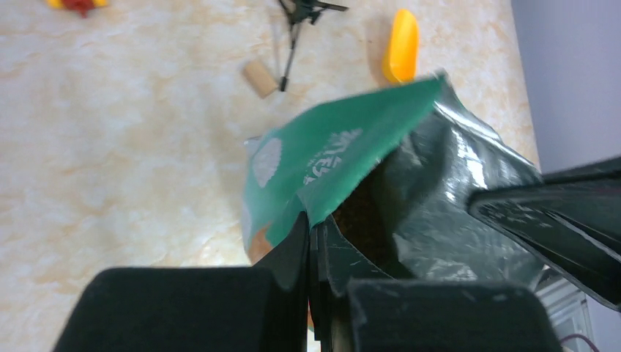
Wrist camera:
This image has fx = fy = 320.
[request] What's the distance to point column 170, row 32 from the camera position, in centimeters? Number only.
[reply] 43.9
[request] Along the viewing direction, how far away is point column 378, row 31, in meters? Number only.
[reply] 0.564
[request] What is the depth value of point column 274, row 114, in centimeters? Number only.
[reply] 49.0
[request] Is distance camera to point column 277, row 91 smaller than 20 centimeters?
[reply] no
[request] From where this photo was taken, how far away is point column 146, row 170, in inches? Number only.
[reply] 16.7
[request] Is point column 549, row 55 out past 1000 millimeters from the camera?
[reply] no
